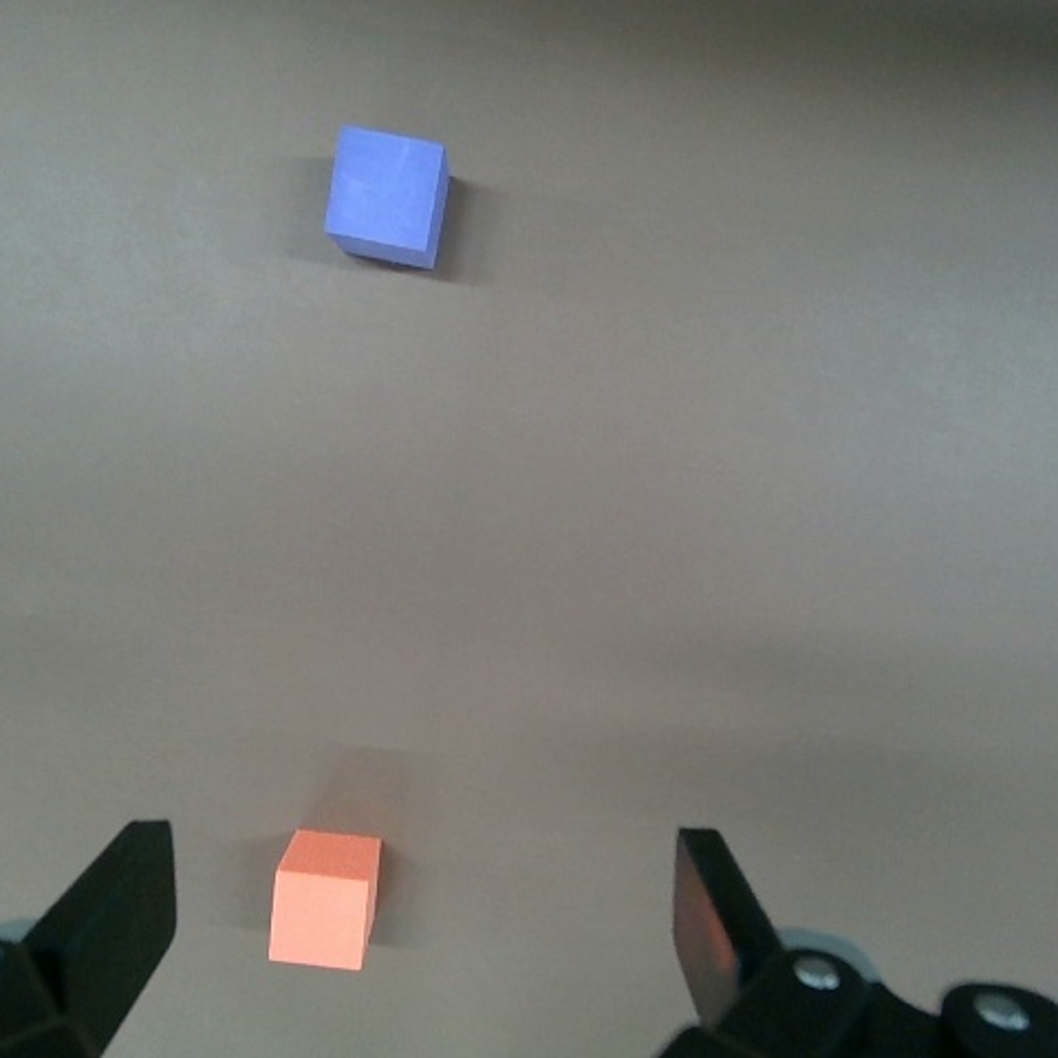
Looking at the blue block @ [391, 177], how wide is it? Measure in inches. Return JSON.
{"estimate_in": 2.6}
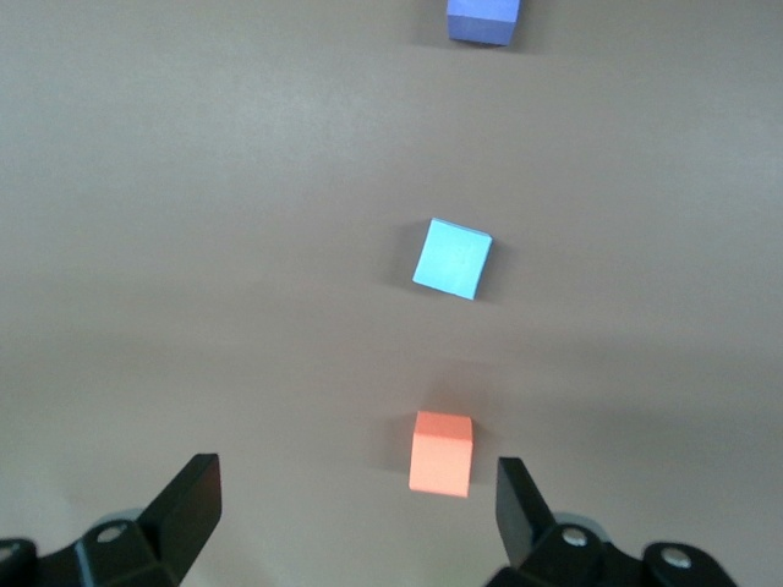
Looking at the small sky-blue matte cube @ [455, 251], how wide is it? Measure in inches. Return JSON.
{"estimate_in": 2.3}
